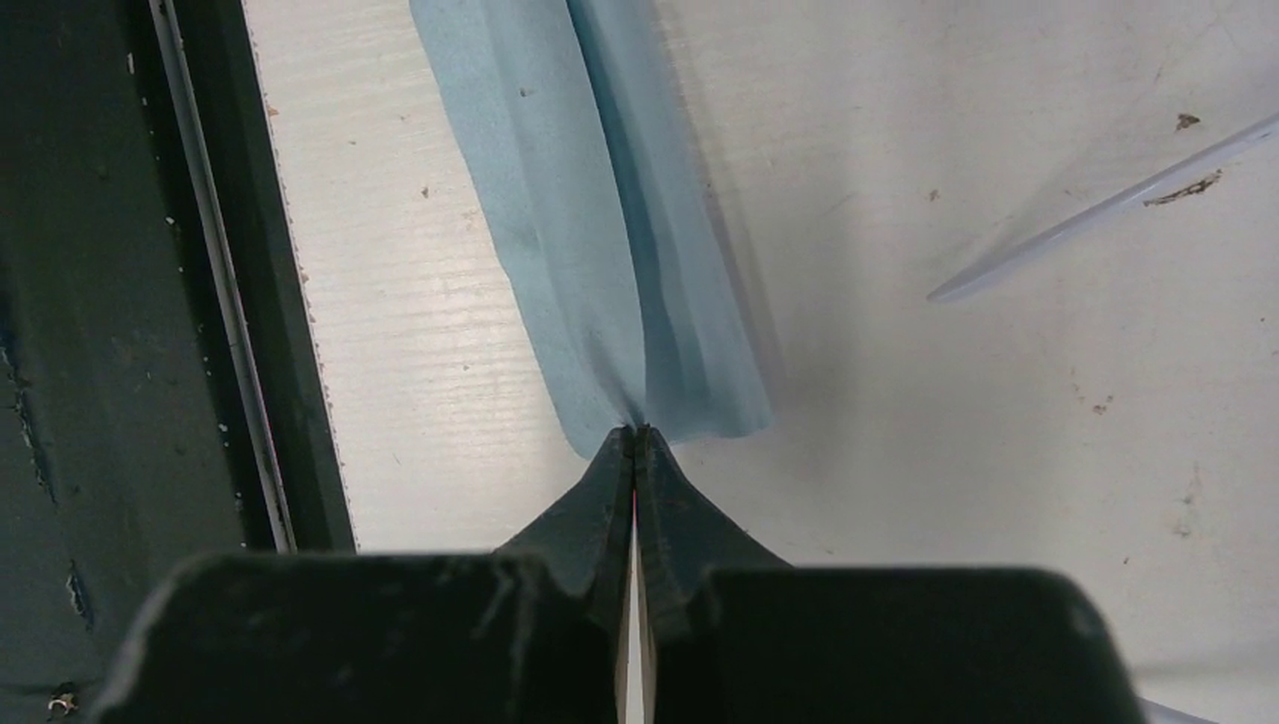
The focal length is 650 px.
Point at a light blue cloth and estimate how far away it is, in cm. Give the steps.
Pixel: (561, 109)
Opposite edges: (494, 245), (698, 178)
Apparent size = sqrt((698 - 494)^2 + (245 - 178)^2) = 215 px
Physical size ≈ 5.6 cm
Depth = focal length * physical size / apparent size = 650 * 5.6 / 215 = 16.9 cm
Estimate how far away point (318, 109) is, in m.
0.17
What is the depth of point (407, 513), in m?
0.19
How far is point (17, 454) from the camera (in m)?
0.20
